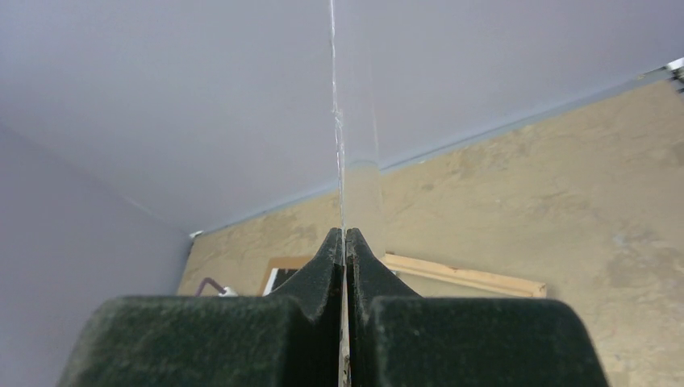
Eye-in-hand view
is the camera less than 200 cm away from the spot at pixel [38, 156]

yes

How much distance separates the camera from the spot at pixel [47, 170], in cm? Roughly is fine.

78 cm

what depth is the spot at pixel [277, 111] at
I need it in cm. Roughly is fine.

68 cm

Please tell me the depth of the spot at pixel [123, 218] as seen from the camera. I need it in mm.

902 mm

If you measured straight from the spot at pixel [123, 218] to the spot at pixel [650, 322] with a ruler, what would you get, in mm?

1064 mm

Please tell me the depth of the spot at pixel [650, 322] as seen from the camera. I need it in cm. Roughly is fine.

40 cm

